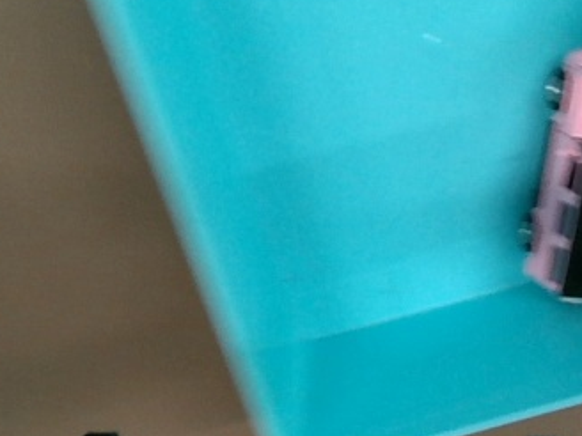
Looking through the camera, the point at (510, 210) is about 32.5 centimeters away.
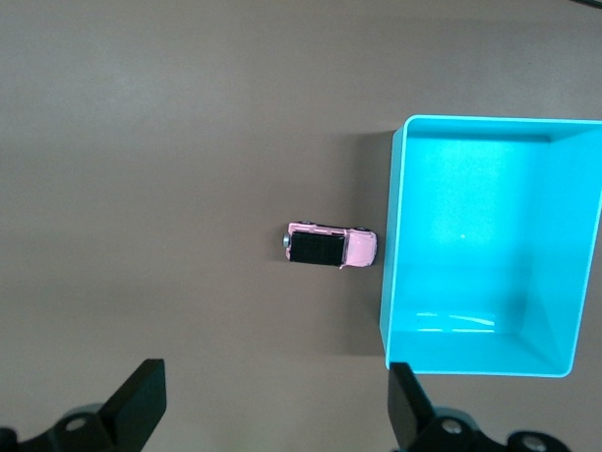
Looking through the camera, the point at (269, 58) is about 48.2 centimeters away.
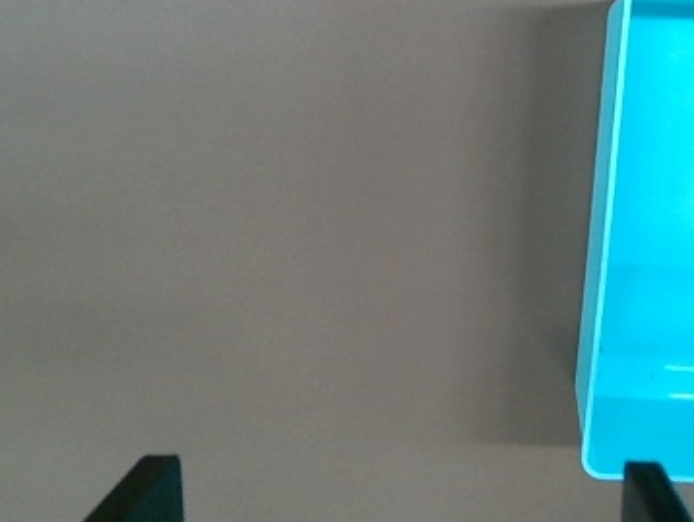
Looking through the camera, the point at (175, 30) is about 48.9 centimeters away.
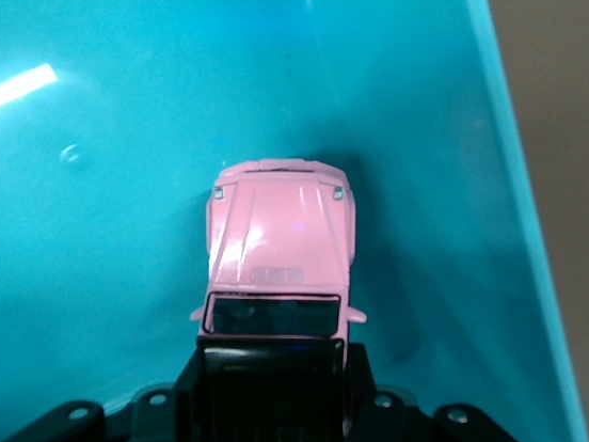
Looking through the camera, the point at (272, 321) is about 12.7 centimeters away.
